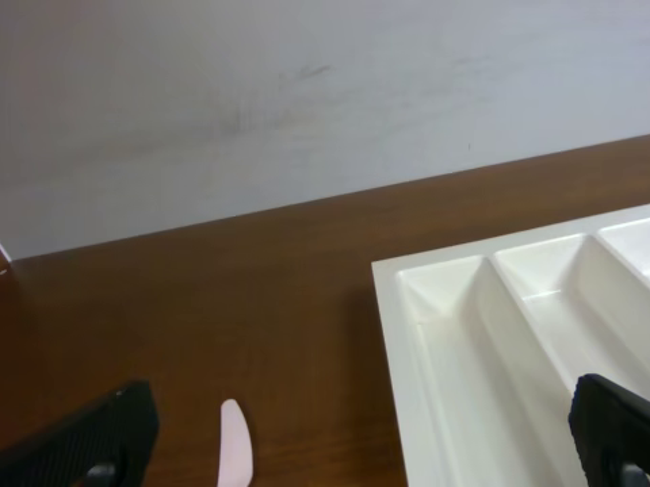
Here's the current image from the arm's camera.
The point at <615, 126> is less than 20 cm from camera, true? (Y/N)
N
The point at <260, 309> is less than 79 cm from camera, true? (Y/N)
Y
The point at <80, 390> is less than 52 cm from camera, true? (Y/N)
Y
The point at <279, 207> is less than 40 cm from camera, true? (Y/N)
N
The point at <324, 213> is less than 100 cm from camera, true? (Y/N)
Y
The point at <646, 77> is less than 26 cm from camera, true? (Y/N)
N
